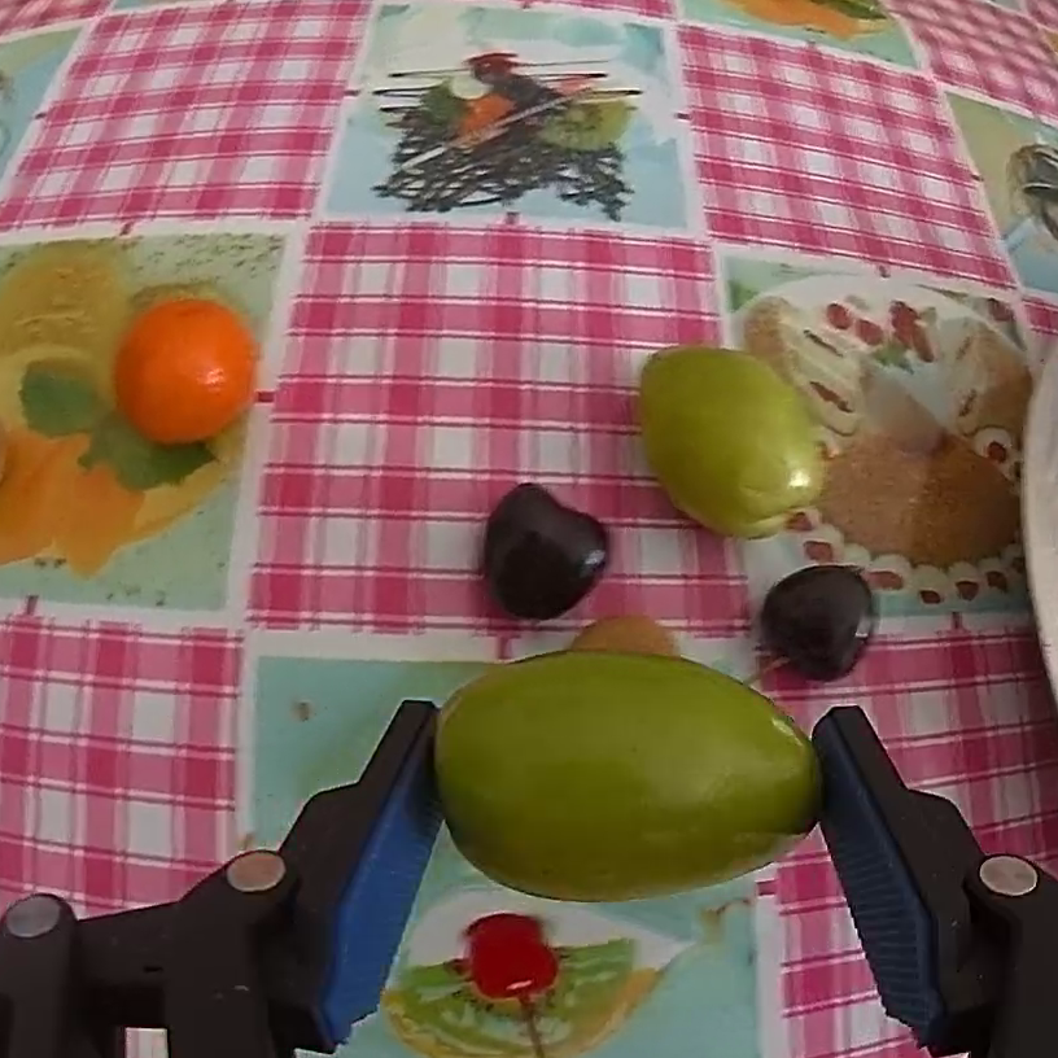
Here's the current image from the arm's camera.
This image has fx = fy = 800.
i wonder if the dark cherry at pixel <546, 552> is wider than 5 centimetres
no
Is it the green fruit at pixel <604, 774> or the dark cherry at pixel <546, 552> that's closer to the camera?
the green fruit
